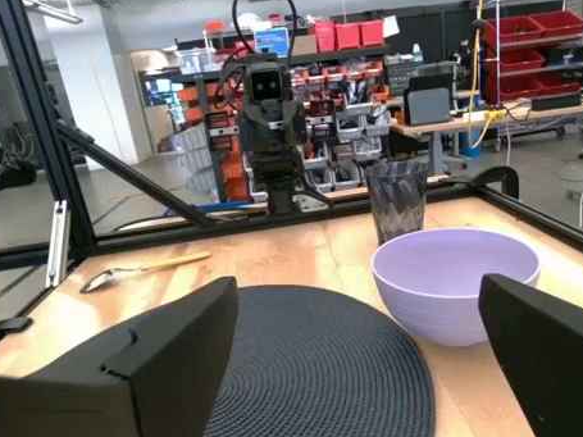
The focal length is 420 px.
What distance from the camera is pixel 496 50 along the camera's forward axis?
3828 mm

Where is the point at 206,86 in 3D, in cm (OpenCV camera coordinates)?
(-54.0, -85.2, 272.4)

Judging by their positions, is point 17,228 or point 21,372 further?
point 17,228

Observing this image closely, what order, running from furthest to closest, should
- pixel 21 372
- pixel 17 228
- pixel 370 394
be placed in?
pixel 17 228, pixel 21 372, pixel 370 394

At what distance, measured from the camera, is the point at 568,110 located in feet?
7.401

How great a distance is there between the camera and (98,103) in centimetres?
507.5

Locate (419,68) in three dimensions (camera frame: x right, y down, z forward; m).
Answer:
(1.178, -1.373, 3.739)

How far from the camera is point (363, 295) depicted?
48.3 cm

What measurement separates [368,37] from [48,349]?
2156 millimetres

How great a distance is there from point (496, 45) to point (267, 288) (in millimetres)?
4241

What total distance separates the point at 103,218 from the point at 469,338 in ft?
12.049

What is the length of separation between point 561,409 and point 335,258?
20.61 inches

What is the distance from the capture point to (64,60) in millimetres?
4936

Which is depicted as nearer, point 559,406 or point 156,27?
point 559,406

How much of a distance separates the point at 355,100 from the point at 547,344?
231.8 cm

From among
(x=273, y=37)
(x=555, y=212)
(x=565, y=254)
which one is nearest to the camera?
(x=565, y=254)

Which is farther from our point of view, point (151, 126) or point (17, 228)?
point (151, 126)

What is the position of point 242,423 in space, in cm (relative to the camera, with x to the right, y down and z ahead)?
(-3.7, 15.7, 32.0)

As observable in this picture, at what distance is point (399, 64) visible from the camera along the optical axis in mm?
3663

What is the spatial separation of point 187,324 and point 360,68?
2.328 meters

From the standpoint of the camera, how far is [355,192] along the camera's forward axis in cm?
85.4

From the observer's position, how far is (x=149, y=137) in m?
5.311

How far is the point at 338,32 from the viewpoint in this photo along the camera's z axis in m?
2.170
